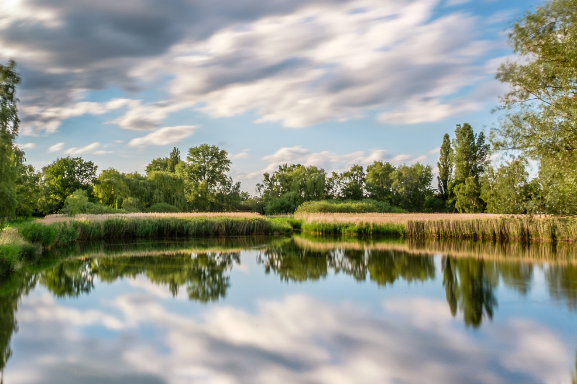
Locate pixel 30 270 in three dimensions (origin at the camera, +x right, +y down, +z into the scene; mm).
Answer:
(-11906, 3645, 21499)

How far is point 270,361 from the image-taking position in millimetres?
10269

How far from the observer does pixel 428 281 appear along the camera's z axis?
2030cm

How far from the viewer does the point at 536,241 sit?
112ft

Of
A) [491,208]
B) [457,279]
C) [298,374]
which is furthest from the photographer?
[457,279]

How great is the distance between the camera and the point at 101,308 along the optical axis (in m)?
14.8

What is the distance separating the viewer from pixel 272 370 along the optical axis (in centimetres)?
976

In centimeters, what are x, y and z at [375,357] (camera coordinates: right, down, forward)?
(175, 344, 1079)

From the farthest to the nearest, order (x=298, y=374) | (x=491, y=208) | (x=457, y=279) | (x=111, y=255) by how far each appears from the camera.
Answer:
(x=111, y=255), (x=457, y=279), (x=491, y=208), (x=298, y=374)

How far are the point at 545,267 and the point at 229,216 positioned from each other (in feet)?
85.5

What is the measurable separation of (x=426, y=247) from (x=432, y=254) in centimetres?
385

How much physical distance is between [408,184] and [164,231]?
154 ft

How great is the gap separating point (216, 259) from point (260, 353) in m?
16.2

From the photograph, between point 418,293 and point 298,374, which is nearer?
point 298,374

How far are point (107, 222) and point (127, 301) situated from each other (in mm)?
22745

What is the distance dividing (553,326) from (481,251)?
1689 cm

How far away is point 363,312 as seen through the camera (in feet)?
49.6

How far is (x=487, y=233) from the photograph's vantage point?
3597 centimetres

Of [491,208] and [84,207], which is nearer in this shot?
[491,208]

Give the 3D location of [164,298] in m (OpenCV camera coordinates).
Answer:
(-4.25, 3.62, 16.46)

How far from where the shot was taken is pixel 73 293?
1682 cm

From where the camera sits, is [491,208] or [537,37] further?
[491,208]

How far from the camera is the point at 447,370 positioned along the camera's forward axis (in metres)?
10.1
